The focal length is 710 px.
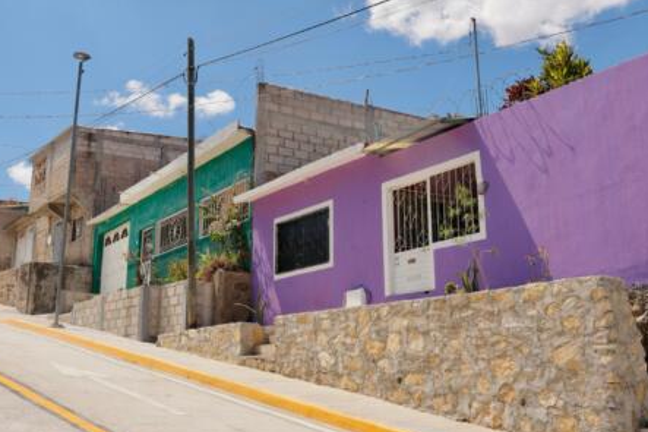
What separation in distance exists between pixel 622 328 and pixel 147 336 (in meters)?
13.5

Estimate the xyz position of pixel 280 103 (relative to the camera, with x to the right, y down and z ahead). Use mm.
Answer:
(-1142, -2918, 18346)

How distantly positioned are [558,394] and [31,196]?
3298 cm

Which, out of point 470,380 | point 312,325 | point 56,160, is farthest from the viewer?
point 56,160

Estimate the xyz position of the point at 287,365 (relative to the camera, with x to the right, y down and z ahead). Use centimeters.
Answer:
(-68, 275, 1293)

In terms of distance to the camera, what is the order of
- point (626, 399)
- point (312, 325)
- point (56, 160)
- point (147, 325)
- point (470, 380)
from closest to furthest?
point (626, 399), point (470, 380), point (312, 325), point (147, 325), point (56, 160)

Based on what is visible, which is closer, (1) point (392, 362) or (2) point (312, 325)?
(1) point (392, 362)

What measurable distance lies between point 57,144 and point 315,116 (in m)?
18.6

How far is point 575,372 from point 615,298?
3.06 ft

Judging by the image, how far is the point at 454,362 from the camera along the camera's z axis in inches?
377

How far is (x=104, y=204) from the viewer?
29847 millimetres

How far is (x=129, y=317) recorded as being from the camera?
1925 cm

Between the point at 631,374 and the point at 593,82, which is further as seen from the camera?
the point at 593,82

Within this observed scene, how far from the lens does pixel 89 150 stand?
3028cm

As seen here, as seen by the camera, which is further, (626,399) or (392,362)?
(392,362)

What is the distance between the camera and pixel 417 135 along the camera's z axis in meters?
12.8

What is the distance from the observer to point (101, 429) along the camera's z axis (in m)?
7.20

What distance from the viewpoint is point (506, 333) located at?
880cm

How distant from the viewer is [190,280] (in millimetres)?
17139

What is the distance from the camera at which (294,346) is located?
42.2ft

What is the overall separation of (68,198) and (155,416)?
15.7 meters

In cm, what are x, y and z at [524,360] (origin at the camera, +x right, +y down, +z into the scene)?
(242, 175, 850)

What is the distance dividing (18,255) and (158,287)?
24114mm
